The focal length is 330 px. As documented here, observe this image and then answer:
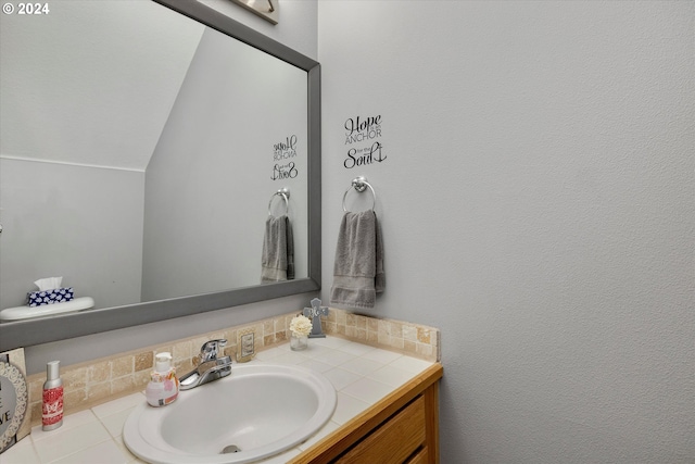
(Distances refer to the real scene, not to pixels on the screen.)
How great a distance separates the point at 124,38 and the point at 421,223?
107 centimetres

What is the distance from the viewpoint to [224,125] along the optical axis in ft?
4.03

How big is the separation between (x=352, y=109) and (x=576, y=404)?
1.21 metres

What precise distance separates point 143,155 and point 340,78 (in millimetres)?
827

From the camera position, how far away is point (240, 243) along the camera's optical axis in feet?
4.11

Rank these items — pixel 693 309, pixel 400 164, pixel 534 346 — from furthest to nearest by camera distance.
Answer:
pixel 400 164
pixel 534 346
pixel 693 309

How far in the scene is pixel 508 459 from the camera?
95cm

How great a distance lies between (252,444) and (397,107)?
3.89 ft

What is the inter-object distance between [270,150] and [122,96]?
0.53m

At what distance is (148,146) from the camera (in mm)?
1013

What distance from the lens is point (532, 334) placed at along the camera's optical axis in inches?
35.6

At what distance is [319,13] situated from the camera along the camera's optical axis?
1.49 meters

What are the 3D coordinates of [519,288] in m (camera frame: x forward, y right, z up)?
(0.93, 0.49, -0.16)

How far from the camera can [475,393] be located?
1021 mm

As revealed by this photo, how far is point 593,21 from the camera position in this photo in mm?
819

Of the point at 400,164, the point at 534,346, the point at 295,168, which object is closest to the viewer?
the point at 534,346

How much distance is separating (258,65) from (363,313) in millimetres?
1069

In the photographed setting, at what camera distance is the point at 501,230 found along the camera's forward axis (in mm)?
962

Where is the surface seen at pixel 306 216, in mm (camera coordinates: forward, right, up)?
(1438, -179, 67)

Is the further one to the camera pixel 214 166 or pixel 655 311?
pixel 214 166

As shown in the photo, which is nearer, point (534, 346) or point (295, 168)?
point (534, 346)

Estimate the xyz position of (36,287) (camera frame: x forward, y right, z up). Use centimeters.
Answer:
(81, -77, -14)

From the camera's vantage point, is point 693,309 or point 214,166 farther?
point 214,166
